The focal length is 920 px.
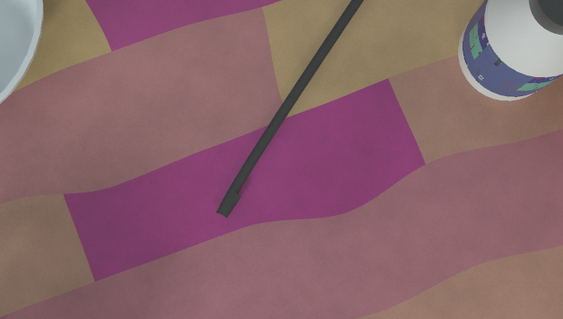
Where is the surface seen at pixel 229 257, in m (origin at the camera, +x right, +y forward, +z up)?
(-0.027, 0.489, -0.052)

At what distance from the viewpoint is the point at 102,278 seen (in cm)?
49.0

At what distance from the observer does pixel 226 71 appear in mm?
497

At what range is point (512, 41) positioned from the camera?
0.398 metres

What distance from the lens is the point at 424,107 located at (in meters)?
0.492

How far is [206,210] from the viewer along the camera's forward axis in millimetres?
491

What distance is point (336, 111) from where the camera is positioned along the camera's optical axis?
1.619 ft

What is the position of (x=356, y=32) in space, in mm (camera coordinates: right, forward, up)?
(41, 496, 69)

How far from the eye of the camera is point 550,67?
400mm

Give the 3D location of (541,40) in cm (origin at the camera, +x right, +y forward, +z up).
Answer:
(11.1, 38.7, 5.1)

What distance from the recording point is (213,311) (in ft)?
1.598

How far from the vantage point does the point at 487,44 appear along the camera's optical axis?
422mm
